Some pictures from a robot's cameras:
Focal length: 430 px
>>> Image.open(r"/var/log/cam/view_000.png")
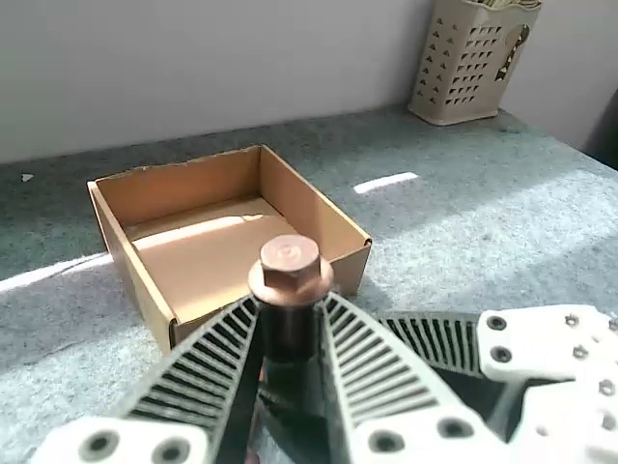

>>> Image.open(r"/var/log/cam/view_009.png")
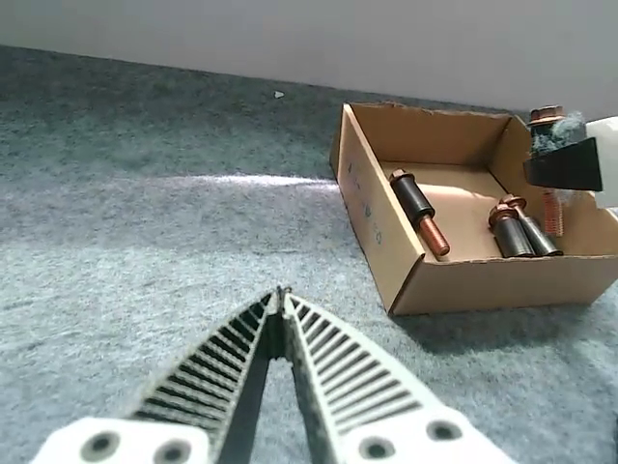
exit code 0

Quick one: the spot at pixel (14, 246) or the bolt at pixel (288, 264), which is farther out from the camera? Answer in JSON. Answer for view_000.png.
{"value": "spot at pixel (14, 246)"}
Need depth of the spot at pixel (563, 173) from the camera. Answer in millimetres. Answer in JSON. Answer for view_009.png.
{"value_mm": 223}
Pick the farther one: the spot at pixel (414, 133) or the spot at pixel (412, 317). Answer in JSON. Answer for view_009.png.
{"value": "spot at pixel (414, 133)"}
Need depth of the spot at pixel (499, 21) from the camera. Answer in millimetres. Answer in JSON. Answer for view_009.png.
{"value_mm": 424}
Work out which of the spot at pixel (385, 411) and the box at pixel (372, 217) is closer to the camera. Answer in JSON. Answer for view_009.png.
{"value": "spot at pixel (385, 411)"}
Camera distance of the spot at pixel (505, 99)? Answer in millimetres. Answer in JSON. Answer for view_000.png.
{"value_mm": 779}
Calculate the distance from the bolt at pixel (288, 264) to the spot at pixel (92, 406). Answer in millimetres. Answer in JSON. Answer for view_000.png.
{"value_mm": 207}
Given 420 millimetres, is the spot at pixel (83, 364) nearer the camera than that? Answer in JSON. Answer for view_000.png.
{"value": true}
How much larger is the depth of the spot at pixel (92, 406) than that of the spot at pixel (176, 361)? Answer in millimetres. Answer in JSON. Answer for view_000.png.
{"value_mm": 153}
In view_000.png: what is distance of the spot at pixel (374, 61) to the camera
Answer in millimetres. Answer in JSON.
{"value_mm": 585}
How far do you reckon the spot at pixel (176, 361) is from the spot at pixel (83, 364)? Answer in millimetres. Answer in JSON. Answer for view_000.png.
{"value_mm": 210}
